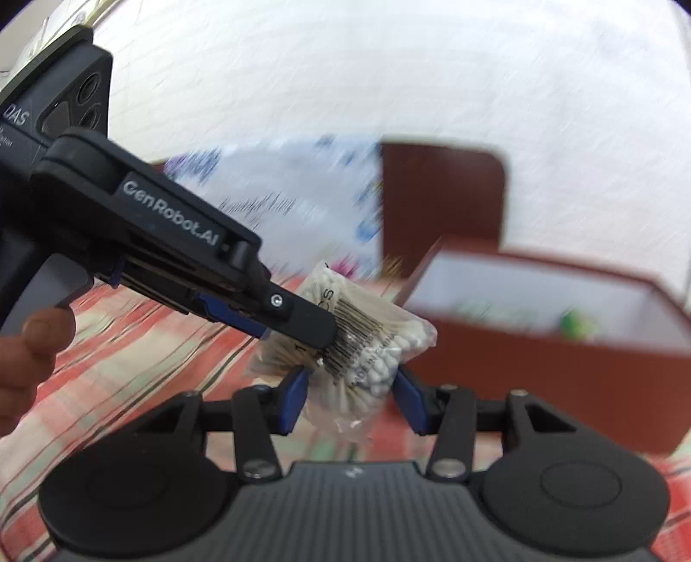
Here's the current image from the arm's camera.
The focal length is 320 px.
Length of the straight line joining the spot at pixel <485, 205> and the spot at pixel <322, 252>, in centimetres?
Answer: 27.7 centimetres
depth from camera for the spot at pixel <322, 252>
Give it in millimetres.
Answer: 538 millimetres
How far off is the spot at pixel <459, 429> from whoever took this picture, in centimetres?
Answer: 7.1 centimetres
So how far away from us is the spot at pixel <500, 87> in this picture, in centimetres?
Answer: 38.5 centimetres
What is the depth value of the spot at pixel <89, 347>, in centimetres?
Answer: 30.8 centimetres
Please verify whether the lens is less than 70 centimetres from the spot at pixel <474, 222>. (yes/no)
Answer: Yes
